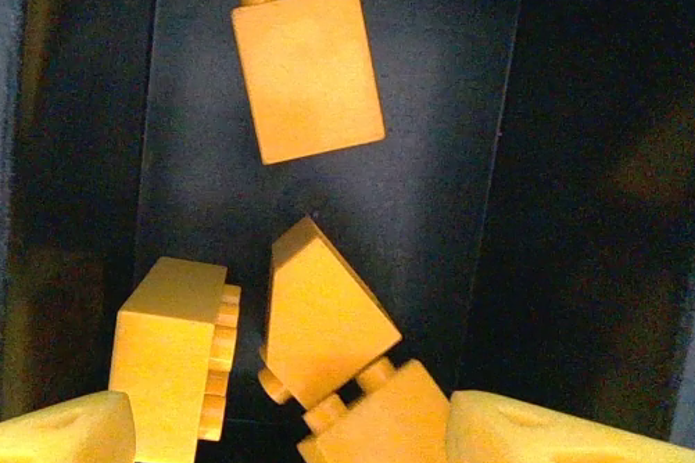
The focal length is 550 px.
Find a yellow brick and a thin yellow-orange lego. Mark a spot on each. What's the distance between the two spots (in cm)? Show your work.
Yellow brick: pixel (329, 326), depth ≈ 12.6 cm
Thin yellow-orange lego: pixel (304, 53), depth ≈ 13.2 cm
Gap in the image plane ≈ 6.5 cm
Depth gap = 13.2 - 12.6 = 0.6 cm
Straight-line distance = √(gap in the image plane² + depth gap²) = √(6.5² + 0.6²) = 6.5 cm
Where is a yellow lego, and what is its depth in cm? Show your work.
Location: (175, 329)
Edge pixels: (113, 353), (228, 371)
Span in the image = √((228 - 113)² + (371 - 353)²) = 116 px
Actual span ≈ 2.4 cm
Distance = focal length × actual span / span in the image = 550 × 2.4 / 116 = 11.4 cm
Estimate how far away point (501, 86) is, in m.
0.151
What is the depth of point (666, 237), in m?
0.090
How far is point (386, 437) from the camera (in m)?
0.122
